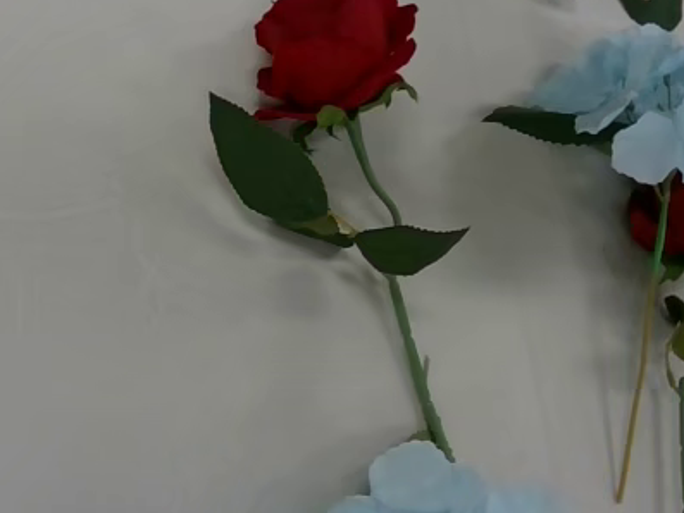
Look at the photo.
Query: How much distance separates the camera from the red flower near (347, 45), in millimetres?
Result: about 305mm
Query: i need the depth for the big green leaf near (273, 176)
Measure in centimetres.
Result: about 31.1cm
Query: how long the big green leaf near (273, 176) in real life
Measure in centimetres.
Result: about 6.2cm
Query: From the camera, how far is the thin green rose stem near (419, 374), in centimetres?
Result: about 34.8cm
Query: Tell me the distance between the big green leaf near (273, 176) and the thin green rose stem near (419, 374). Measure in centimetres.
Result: about 12.8cm
